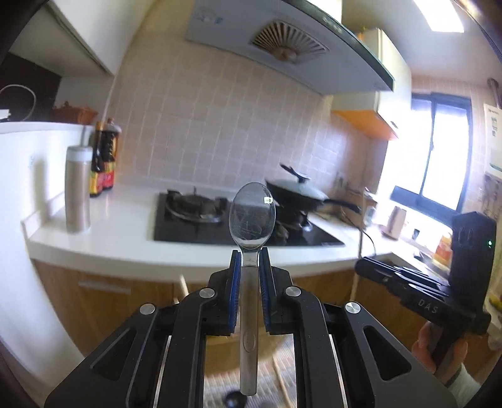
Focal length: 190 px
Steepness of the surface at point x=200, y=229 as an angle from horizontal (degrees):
1
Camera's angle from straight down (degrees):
76
